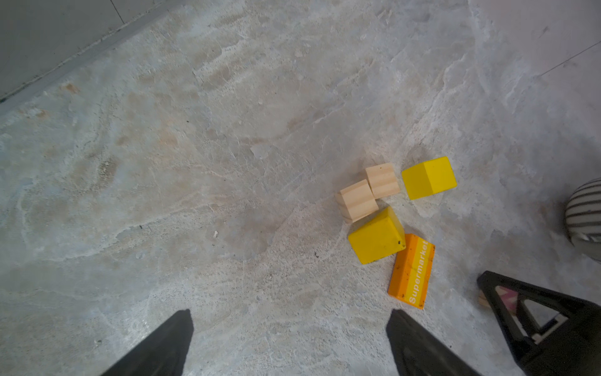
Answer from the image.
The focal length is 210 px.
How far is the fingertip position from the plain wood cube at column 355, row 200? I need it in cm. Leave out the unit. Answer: 12.7
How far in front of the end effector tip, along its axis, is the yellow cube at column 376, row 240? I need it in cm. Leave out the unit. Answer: 9.1
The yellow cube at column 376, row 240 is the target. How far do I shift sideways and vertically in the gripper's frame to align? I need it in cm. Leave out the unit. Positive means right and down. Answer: 7.9, 2.8
